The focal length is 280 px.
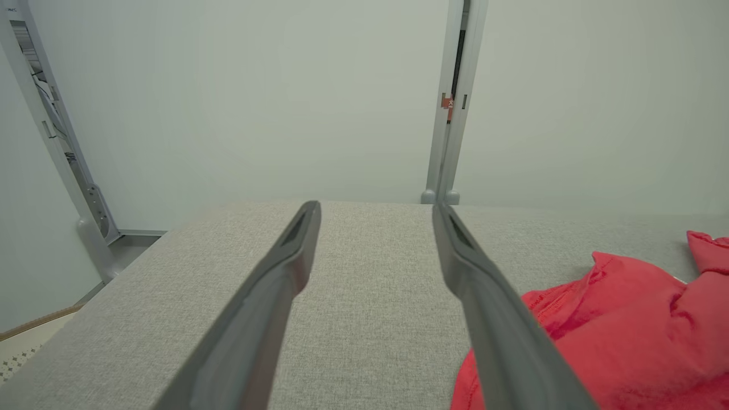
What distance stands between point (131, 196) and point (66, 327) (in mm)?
685

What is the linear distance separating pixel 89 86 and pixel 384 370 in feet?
3.020

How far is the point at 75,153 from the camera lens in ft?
2.390

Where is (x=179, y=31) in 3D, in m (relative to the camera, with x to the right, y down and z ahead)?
(-0.419, -0.371, 0.602)

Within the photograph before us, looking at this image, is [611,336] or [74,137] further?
[74,137]

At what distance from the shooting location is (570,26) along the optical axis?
596 millimetres

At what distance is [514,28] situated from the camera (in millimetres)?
601

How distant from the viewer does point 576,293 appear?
0.241 m

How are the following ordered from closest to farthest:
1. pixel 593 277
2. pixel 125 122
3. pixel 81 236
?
pixel 593 277 → pixel 81 236 → pixel 125 122

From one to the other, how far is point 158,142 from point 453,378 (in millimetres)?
850

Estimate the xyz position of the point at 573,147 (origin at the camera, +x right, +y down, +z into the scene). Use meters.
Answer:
(0.541, -0.129, 0.717)

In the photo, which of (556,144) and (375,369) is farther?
(556,144)

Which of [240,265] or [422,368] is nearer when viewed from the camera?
[422,368]

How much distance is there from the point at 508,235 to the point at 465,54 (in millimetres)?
462

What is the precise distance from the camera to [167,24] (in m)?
0.595

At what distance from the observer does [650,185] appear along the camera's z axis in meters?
0.765

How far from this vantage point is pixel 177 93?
2.174ft

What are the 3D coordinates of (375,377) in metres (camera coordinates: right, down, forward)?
(0.007, 0.131, 0.199)

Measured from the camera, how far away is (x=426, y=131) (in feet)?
2.325

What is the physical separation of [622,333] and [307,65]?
0.681 metres

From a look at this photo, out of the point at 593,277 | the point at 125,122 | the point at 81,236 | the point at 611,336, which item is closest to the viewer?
the point at 611,336

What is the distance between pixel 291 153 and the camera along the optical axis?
2.407 ft

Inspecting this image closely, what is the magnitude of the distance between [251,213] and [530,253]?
377mm
